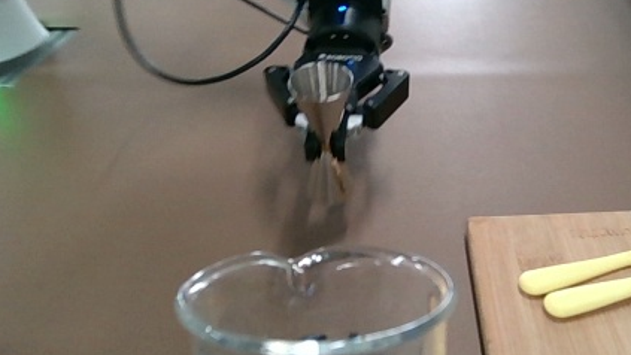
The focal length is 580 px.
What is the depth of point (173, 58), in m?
0.831
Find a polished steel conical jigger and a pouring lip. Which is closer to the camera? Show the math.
Polished steel conical jigger: at (321, 85), depth: about 43.9 cm
Pouring lip: at (281, 349), depth: about 11.2 cm
Depths: 11.2 < 43.9
Closer: pouring lip
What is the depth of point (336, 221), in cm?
53.7
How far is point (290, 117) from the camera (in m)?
0.485
